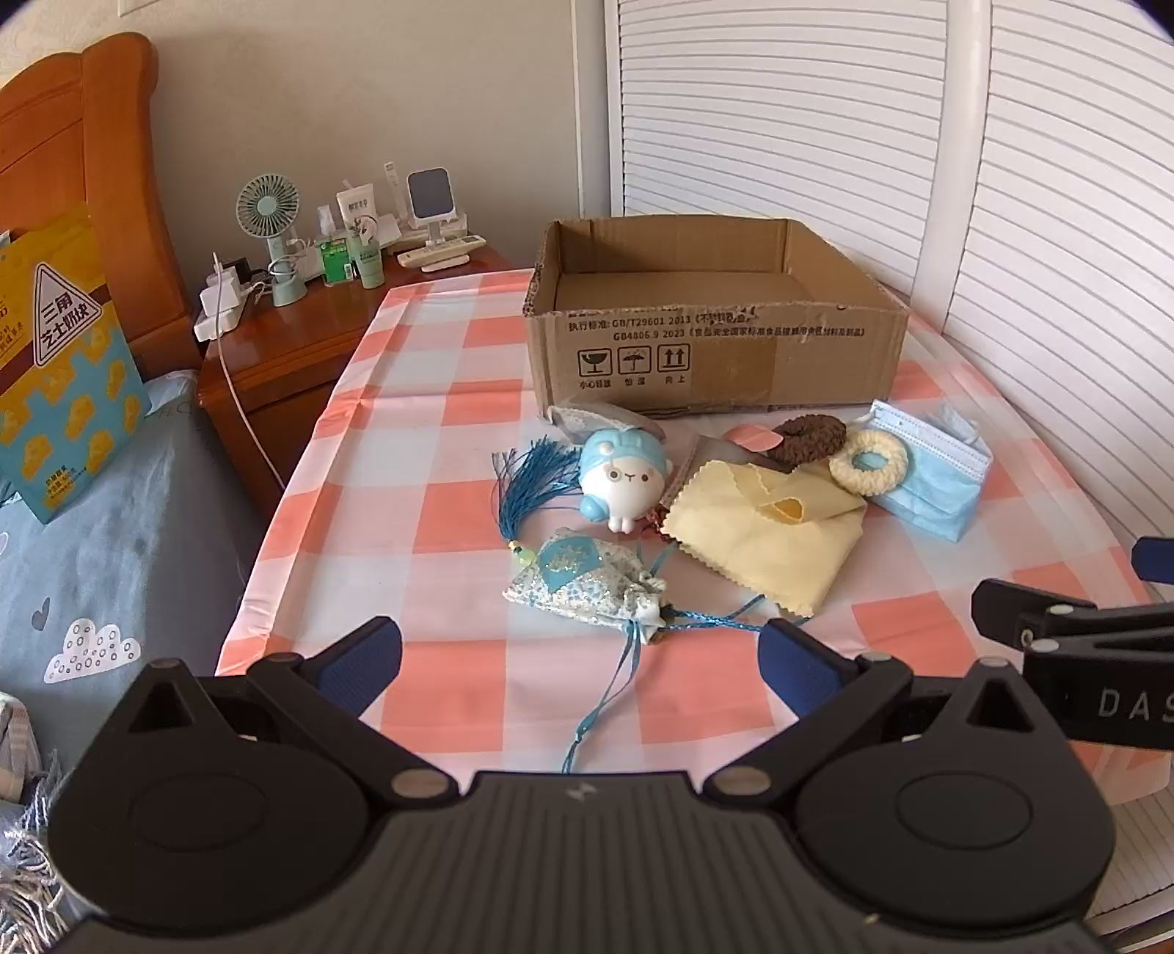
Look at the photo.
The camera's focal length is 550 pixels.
Always grabbing the leftmost remaining item in view, which of the cream scrunchie at x=869, y=458 or the blue-and-white plush toy gets picked second?
=> the cream scrunchie
Is the yellow cloth at x=771, y=531 most distant from the right or left edge of the photo?
=> left
Which half of the frame is the better place to drop a tool that must not touch the part of the yellow cloth at x=771, y=531, right or left?
=> left
Listing the blue-and-white plush toy and the brown scrunchie at x=807, y=436 by position from left to right, someone accidentally reversed the order. Which ended up last, the blue-and-white plush toy or the brown scrunchie at x=807, y=436?
=> the blue-and-white plush toy
